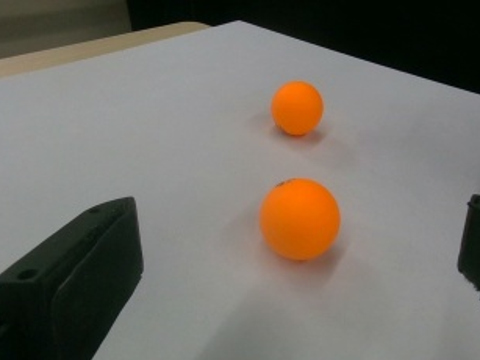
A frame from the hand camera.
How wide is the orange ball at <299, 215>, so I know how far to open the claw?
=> Something like 3.8 cm.
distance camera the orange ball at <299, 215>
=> That's 15.4 cm.
